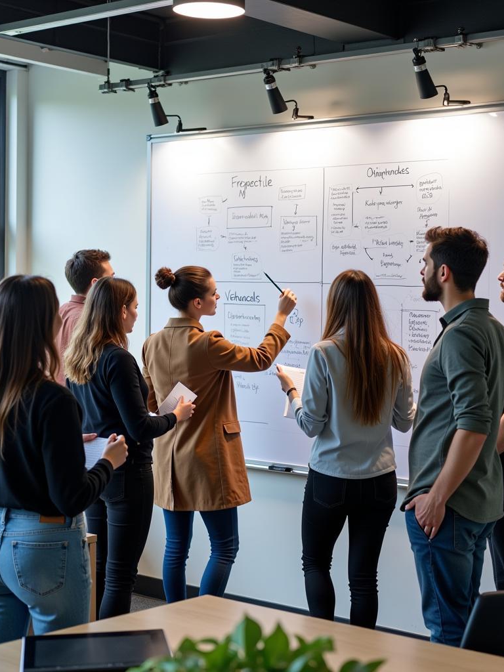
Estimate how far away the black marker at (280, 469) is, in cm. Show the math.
Edges: (267, 467), (293, 470)
Physical span across the line of sight ≈ 12.3 cm
Span in pixels = √((293 - 267)² + (470 - 467)²) = 26 px
Focal length ≈ 890 px
Depth = focal length × physical span / span in pixels = 890 × 12.3 / 26 = 421.0 cm
